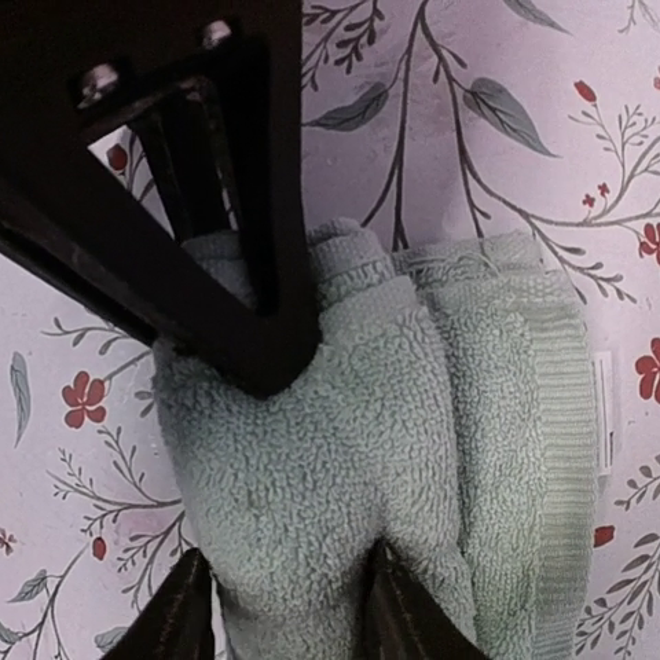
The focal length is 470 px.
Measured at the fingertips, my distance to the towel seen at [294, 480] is 30 mm.
